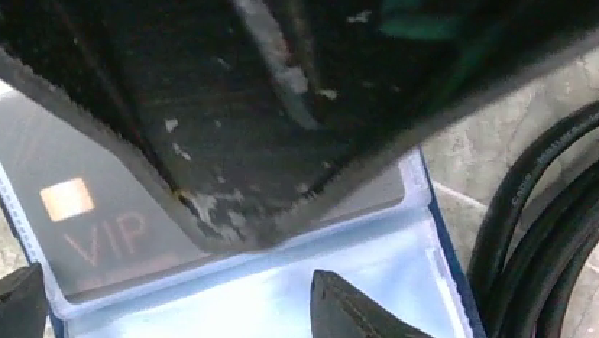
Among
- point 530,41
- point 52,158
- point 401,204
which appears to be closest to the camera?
point 530,41

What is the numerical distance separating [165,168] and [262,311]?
0.094 metres

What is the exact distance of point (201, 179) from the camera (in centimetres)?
7.6

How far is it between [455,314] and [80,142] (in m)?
0.103

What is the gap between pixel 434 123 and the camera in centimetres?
6.1

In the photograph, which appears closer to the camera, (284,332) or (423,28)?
(423,28)

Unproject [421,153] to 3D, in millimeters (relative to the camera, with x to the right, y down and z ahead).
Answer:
(29, -3, 161)

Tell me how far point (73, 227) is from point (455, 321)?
99 millimetres

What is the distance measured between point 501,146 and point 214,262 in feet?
0.251

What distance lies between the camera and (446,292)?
0.165m

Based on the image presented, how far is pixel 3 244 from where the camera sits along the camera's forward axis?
0.508 ft

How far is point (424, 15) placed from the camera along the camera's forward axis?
0.168 feet

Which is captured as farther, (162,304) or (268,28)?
(162,304)

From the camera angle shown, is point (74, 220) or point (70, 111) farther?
point (74, 220)

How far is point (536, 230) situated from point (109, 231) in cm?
10.4

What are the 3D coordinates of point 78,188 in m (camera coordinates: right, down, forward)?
(-0.052, 0.004, 0.142)

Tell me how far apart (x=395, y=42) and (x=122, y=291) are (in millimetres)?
118

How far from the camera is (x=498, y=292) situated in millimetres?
165

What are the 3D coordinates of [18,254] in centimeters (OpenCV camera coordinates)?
(-7.4, 2.3, 15.6)

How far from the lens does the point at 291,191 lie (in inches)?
3.00

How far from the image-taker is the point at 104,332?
15.5cm

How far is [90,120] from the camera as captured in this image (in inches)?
2.39

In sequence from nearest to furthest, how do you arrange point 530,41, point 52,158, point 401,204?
point 530,41 → point 52,158 → point 401,204
